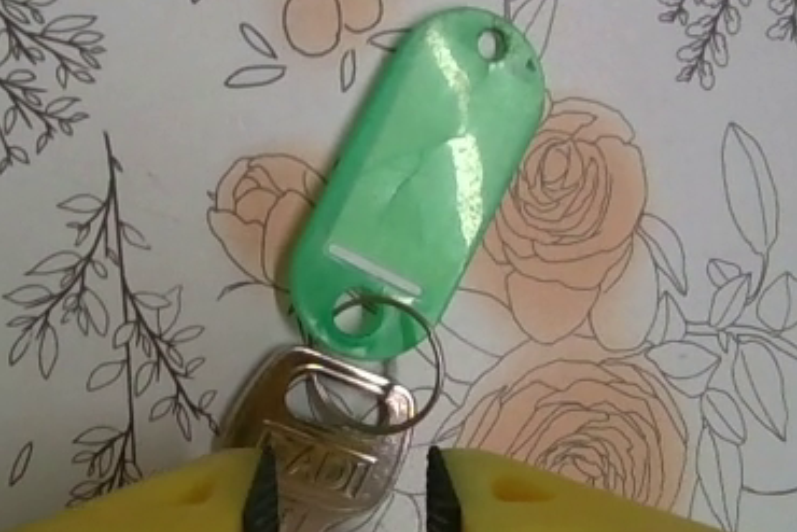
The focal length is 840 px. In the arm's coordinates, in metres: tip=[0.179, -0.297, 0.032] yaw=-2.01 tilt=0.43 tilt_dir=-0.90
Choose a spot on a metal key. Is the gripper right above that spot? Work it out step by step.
Metal key: at (339, 470)
Spot straight below the gripper: (326, 429)
Error right in the picture ≈ 0.002 m
Error up in the picture ≈ -0.006 m
Picture right, in the arm's axes = (cos(yaw), sin(yaw)) = (cos(-2.01), sin(-2.01)) = (-0.425, -0.905)
Picture up, in the arm's axes = (-sin(yaw), cos(yaw)) = (0.905, -0.425)
Move = error right × picture right + error up × picture up = 0.002 × (-0.425, -0.905) + (-0.006) × (0.905, -0.425) = (-0.006, 0.001) m
Target = tip + move = (0.179, -0.297) + (-0.006, 0.001) = (0.173, -0.296) m
Length of the move = √((-0.006)² + 0.001²) = 0.006 m
Lined up (within 0.02 m)? 0.006 < 0.02, so yes
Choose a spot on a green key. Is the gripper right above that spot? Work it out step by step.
Green key: at (434, 147)
Spot straight below the gripper: (326, 429)
Error right in the picture ≈ 0.014 m
Error up in the picture ≈ 0.038 m
Picture right, in the arm's axes = (cos(yaw), sin(yaw)) = (cos(-2.01), sin(-2.01)) = (-0.425, -0.905)
Picture up, in the arm's axes = (-sin(yaw), cos(yaw)) = (0.905, -0.425)
Move = error right × picture right + error up × picture up = 0.014 × (-0.425, -0.905) + 0.038 × (0.905, -0.425) = (0.028, -0.029) m
Target = tip + move = (0.179, -0.297) + (0.028, -0.029) = (0.207, -0.326) m
Length of the move = √(0.028² + (-0.029)²) = 0.040 m
Lined up (within 0.02 m)? 0.040 ≥ 0.02, so no
